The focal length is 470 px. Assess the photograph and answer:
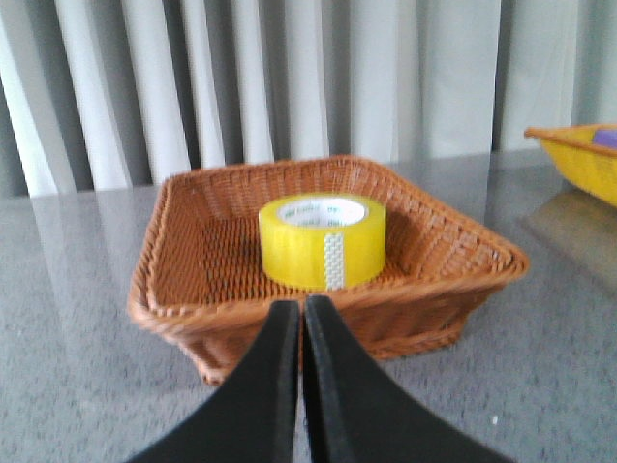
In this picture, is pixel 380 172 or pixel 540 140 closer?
pixel 380 172

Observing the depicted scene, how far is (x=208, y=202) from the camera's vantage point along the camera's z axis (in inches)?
21.67

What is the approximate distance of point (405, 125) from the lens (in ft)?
2.585

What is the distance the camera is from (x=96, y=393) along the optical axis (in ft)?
1.016

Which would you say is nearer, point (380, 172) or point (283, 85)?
point (380, 172)

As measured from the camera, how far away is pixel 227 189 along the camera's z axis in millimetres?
552

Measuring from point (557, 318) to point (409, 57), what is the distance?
0.519 m

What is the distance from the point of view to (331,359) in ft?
0.274

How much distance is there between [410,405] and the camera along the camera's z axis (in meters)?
0.071

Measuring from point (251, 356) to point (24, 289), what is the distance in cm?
44.3

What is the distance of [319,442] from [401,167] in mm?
725

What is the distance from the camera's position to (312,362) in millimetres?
92

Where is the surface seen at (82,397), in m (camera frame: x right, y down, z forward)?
(-0.142, 0.104, 0.307)

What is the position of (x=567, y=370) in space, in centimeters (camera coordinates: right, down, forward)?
(16.1, 8.6, 30.2)

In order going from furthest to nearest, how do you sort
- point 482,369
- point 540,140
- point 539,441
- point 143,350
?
point 540,140, point 143,350, point 482,369, point 539,441

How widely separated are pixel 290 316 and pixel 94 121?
0.701 metres

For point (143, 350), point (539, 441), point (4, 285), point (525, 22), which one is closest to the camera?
point (539, 441)

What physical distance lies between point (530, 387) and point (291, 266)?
18.7cm

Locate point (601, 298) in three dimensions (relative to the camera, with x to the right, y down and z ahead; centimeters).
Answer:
(22.5, 5.1, 36.9)

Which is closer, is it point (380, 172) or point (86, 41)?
point (380, 172)

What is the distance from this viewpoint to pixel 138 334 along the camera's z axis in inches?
14.45

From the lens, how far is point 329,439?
2.69 inches

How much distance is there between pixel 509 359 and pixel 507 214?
0.865 ft
